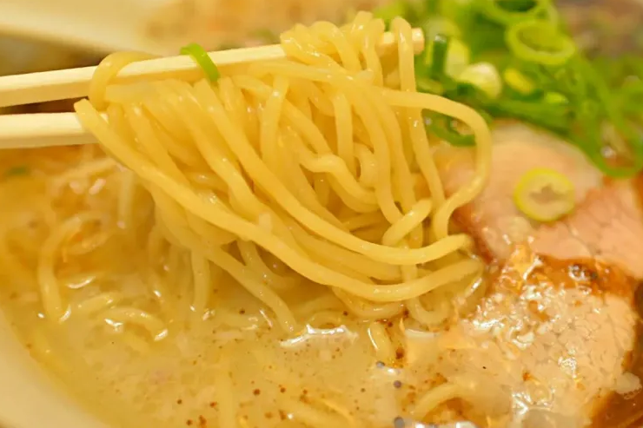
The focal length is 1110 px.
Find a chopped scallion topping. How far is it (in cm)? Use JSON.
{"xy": [541, 68], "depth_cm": 22.9}
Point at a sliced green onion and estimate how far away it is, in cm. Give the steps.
Pixel: (540, 42)
Edges: (507, 33), (575, 53)
Span in the image = sqrt((575 - 507)^2 + (53 - 33)^2) = 71 px
Actual span: about 1.5 cm
Distance from the camera = focal length * actual span / span in the image = 1110 * 1.5 / 71 = 23.5 cm
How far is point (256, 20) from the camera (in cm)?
27.2
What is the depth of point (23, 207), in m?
0.226
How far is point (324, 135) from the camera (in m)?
0.201
